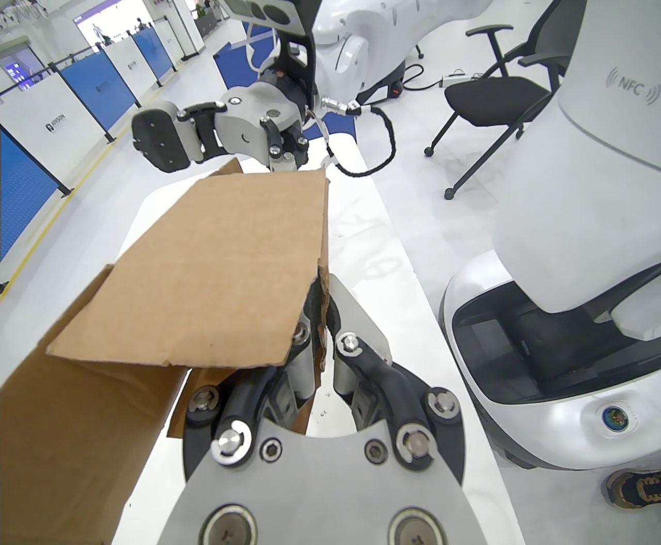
> Give me the range from the camera to the spot at [491, 124]. Measure in cm.
103.6 cm
> Give me the range from the camera to the black chair at [496, 93]. Measure in cm.
110.4 cm
> Give me the range from the camera to the carton at [206, 268]. Measure in cm.
7.8 cm
